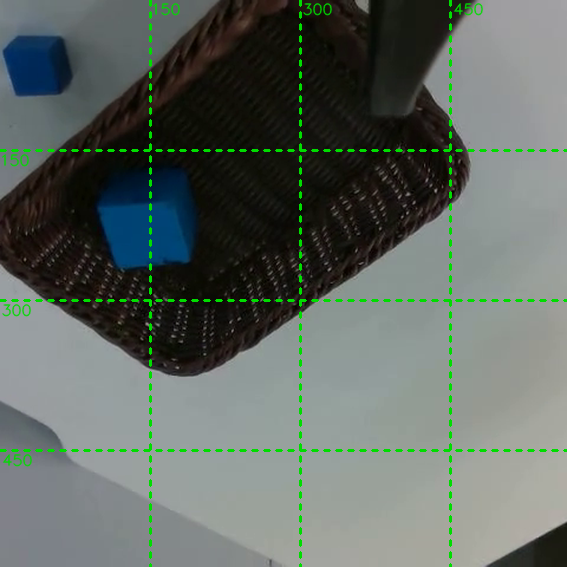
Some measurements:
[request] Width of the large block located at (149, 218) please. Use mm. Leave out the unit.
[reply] 64
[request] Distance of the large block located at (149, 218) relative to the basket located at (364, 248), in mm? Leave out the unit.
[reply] 146
